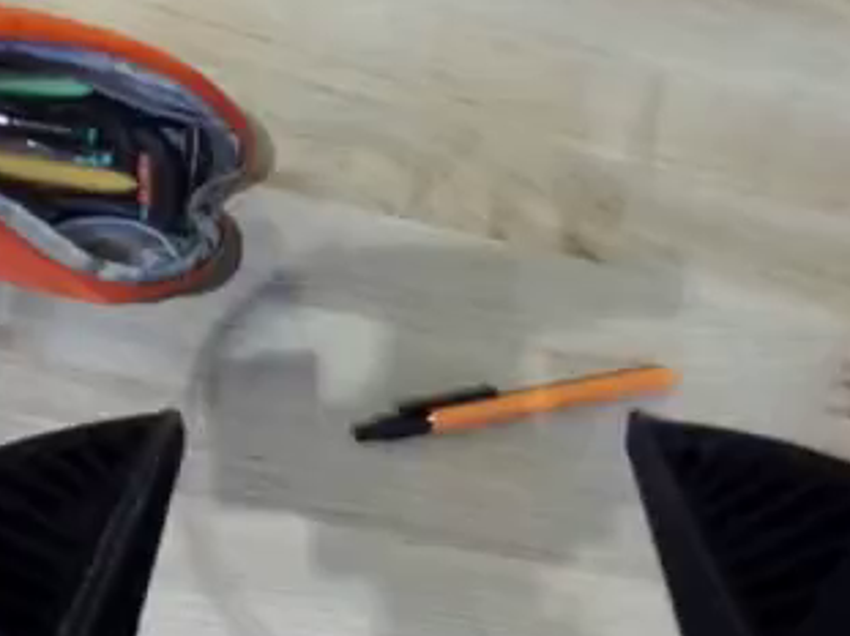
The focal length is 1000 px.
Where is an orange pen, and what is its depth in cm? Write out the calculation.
Location: (520, 402)
Edges: (355, 428), (675, 375)
Span in pixels = sqrt((675 - 355)^2 + (428 - 375)^2) = 324 px
Real span: about 14.5 cm
Depth = focal length * real span / span in pixels = 1000 * 14.5 / 324 = 44.8 cm
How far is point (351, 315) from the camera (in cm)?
43.3
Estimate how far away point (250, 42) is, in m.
0.43
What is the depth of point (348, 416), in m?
0.43
